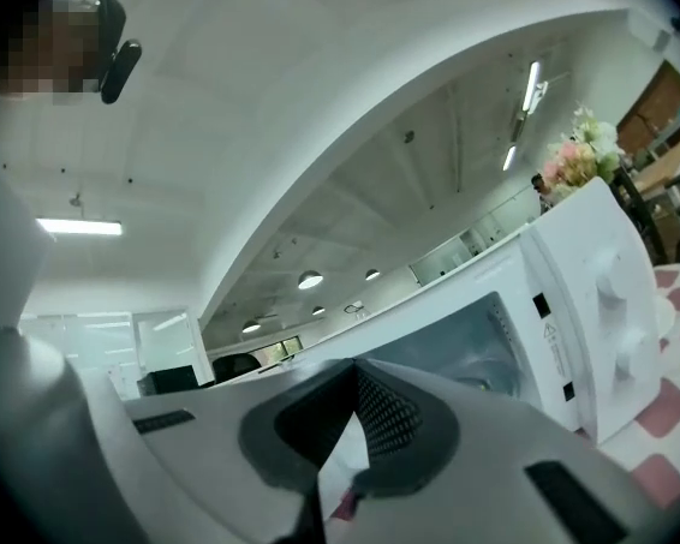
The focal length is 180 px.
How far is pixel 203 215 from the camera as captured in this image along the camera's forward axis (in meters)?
2.40

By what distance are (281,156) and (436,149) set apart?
2.99 meters

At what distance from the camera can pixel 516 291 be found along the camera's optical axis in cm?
12.0

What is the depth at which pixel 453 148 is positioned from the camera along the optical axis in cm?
278.9

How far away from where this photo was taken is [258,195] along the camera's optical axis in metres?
1.60

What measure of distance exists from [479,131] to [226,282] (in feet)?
16.71

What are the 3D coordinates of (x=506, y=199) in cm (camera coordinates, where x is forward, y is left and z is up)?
(366.9, -458.3, 205.1)

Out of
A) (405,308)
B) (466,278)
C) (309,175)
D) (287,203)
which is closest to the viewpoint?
(466,278)

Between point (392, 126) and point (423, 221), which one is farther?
point (423, 221)

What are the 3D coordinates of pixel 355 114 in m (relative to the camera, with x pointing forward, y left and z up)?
(1.028, -0.080, 1.094)

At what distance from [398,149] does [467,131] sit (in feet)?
5.07

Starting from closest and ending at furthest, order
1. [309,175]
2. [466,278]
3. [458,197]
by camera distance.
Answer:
[466,278] < [309,175] < [458,197]

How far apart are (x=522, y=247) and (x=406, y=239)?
550.5 cm

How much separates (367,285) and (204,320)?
455.4 centimetres

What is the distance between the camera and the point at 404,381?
3.03 inches

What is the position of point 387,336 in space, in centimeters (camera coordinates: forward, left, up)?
(18.5, -5.0, -7.0)

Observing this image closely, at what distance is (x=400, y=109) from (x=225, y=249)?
7.293ft

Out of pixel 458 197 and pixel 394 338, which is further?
pixel 458 197

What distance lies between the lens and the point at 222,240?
2036 mm

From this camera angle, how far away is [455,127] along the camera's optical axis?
2.33 m

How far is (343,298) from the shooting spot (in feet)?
19.53

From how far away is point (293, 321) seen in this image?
5789 millimetres

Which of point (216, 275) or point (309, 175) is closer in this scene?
point (309, 175)
